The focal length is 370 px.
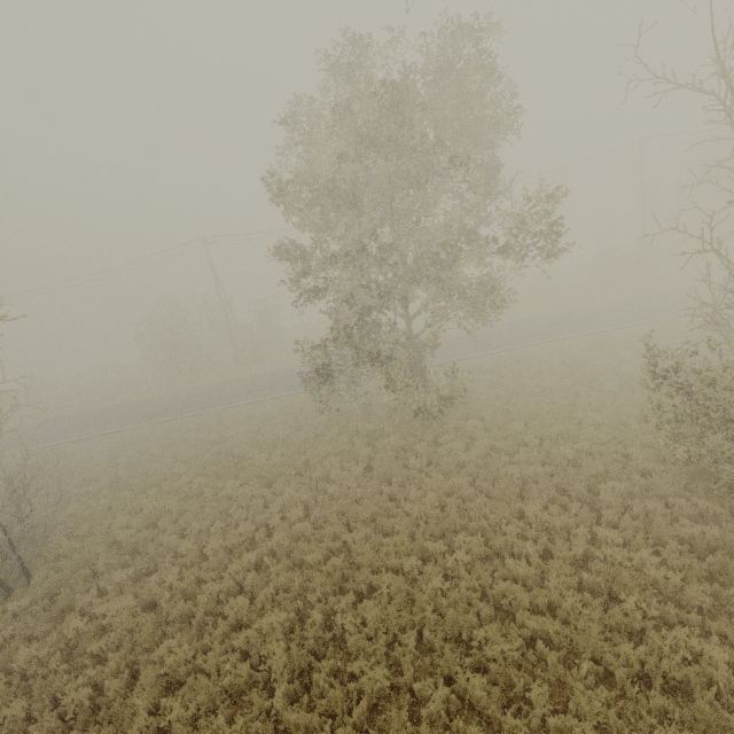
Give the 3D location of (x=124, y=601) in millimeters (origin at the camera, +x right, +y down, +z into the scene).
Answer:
(-5995, 5796, 9070)

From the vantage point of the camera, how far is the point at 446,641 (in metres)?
7.12

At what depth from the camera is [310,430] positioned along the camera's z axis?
671 inches

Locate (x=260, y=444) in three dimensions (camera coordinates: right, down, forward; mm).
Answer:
(-5031, 3672, 17406)

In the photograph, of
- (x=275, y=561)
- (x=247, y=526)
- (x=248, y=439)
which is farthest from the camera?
(x=248, y=439)

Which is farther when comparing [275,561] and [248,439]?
[248,439]

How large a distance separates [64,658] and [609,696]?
11.2 m

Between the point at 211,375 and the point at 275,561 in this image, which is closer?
the point at 275,561

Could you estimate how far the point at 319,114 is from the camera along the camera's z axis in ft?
45.6

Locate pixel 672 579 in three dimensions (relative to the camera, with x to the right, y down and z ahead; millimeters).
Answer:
(5729, 3988, 6879)

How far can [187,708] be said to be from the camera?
6801 mm

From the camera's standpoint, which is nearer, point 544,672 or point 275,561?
point 544,672

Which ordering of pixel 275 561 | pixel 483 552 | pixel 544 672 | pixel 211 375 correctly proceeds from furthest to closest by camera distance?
1. pixel 211 375
2. pixel 275 561
3. pixel 483 552
4. pixel 544 672

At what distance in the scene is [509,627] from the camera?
22.8 ft

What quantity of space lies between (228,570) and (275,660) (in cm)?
281

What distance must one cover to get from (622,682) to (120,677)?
9.32m

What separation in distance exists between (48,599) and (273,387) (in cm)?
1586

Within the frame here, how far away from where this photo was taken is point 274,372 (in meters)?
29.2

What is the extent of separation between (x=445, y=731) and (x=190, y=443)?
16256mm

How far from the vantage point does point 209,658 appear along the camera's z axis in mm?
7566

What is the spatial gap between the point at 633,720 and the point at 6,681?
12.2 m
